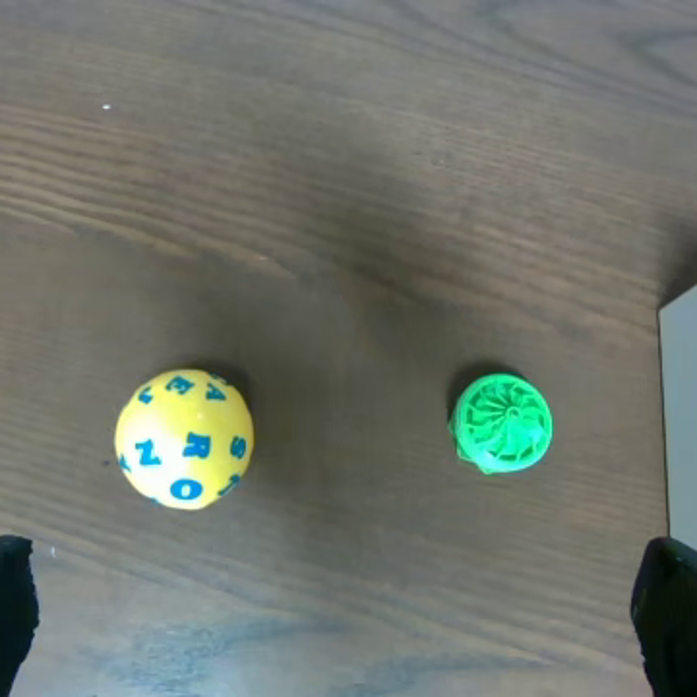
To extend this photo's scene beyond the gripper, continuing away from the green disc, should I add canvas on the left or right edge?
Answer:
Left.
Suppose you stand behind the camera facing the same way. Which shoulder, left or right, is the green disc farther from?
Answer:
Left.
